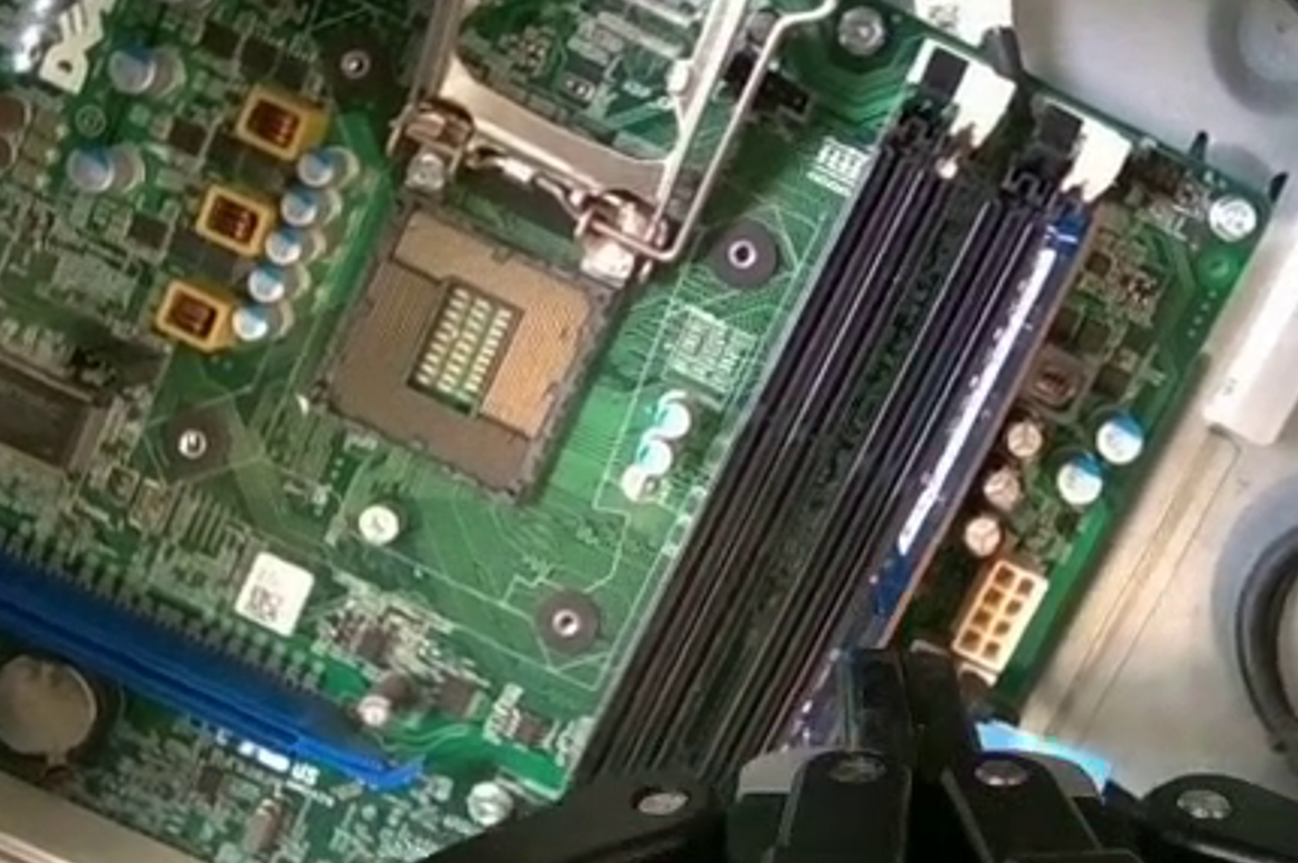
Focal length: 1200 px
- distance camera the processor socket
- Roughly 0.212 metres.
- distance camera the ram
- Roughly 0.188 metres.
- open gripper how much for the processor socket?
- Roughly 0.040 metres.
